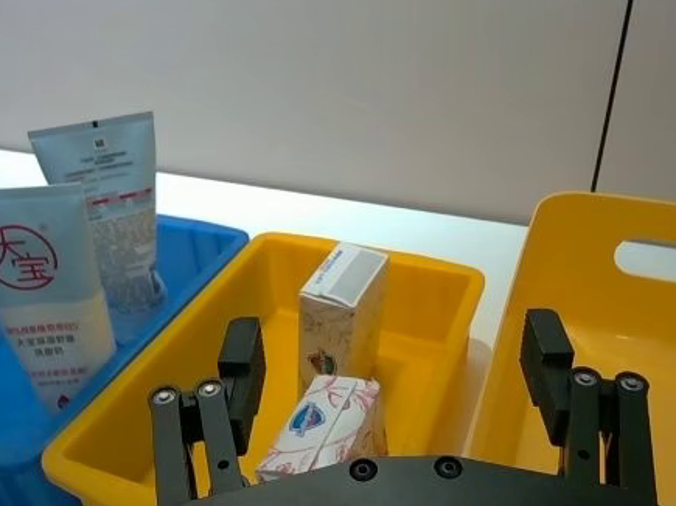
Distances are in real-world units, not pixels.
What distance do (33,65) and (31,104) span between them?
55 millimetres

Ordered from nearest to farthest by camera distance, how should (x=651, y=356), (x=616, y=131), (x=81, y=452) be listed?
1. (x=81, y=452)
2. (x=651, y=356)
3. (x=616, y=131)

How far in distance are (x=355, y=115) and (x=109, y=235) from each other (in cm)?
32.1

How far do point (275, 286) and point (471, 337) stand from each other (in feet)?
0.525

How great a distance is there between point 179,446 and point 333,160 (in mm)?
555

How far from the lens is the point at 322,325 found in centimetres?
36.1

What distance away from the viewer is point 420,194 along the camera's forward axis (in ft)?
2.157

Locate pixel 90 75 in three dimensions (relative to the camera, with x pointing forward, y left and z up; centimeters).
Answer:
(70.0, 27.7, 20.0)

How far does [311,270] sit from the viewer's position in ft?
1.548

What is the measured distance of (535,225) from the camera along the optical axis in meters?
0.391

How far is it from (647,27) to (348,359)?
374mm

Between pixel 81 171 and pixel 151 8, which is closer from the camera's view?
pixel 81 171

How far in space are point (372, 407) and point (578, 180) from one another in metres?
0.403

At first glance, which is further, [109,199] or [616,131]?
[616,131]

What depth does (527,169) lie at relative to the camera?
23.49 inches

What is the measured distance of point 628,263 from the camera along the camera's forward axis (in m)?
0.552

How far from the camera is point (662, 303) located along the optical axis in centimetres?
42.4

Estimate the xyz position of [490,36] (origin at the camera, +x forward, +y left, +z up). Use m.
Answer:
(0.544, -0.137, 0.195)

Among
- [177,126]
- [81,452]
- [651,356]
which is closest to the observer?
[81,452]

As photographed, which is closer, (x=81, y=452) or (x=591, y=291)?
(x=81, y=452)

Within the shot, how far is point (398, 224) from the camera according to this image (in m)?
0.619

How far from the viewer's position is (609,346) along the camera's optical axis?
0.437 meters

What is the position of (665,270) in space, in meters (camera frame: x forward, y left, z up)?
(0.536, -0.297, -0.016)
